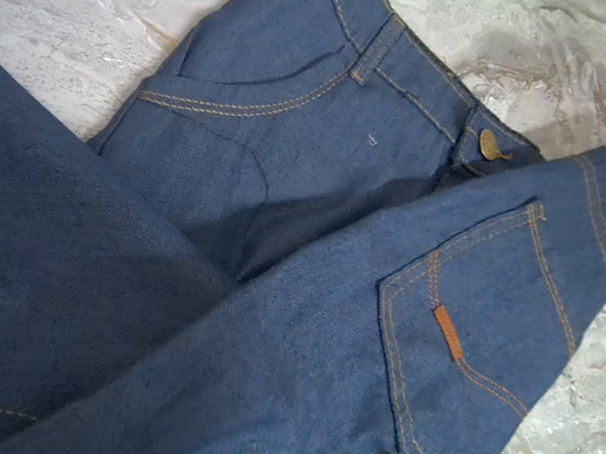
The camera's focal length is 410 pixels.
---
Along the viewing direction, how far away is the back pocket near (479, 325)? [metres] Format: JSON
{"result_m": 0.250}
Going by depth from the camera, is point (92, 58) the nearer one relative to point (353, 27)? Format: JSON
{"result": true}
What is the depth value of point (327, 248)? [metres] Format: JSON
{"result_m": 0.200}
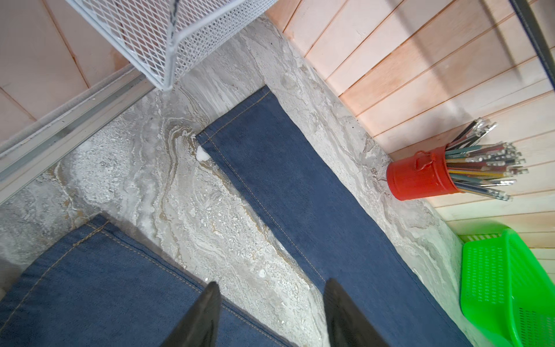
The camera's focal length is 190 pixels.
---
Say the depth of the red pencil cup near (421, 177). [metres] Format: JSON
{"result_m": 0.397}
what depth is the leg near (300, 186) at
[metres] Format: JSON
{"result_m": 0.342}
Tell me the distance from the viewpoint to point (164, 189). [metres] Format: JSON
{"result_m": 0.246}
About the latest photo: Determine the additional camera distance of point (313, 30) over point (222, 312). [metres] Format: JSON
{"result_m": 0.156}
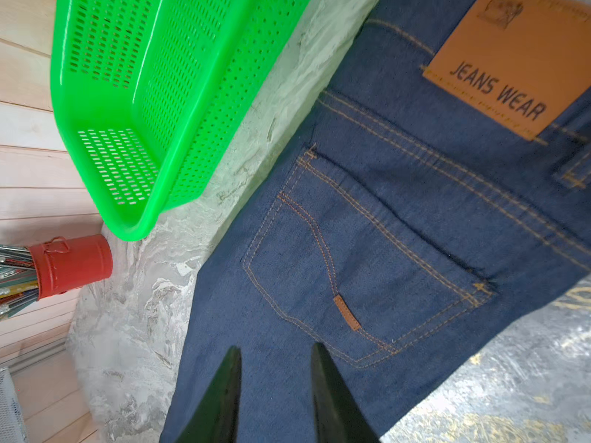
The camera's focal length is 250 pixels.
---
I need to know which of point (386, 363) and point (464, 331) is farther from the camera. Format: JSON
{"result": "point (386, 363)"}
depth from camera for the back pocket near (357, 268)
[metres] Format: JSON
{"result_m": 0.203}
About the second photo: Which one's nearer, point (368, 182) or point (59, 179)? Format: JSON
{"result": "point (59, 179)"}
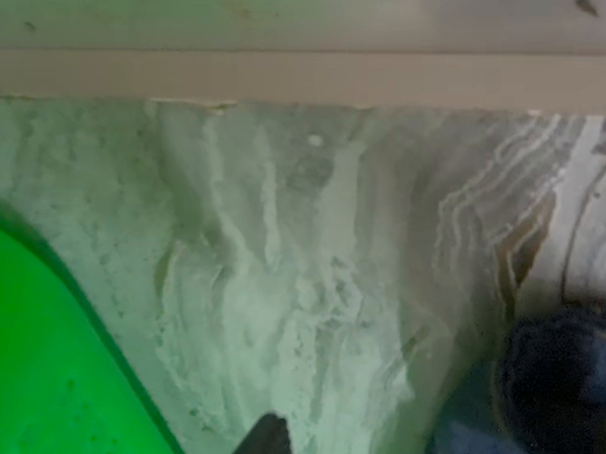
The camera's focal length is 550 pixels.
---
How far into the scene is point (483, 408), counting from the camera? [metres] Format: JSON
{"result_m": 0.113}
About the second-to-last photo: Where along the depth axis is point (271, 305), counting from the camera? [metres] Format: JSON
{"result_m": 0.263}
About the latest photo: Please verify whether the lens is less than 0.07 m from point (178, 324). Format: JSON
{"result": false}
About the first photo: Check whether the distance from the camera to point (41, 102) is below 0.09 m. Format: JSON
{"result": false}
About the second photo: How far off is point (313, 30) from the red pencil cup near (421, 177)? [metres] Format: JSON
{"result_m": 0.360}
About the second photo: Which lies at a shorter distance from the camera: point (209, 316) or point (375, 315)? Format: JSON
{"result": "point (209, 316)"}
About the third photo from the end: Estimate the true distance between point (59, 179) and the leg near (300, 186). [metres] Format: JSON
{"result_m": 0.306}
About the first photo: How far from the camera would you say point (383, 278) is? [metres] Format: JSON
{"result_m": 0.218}
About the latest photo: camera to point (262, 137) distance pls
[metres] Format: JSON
{"result_m": 0.097}
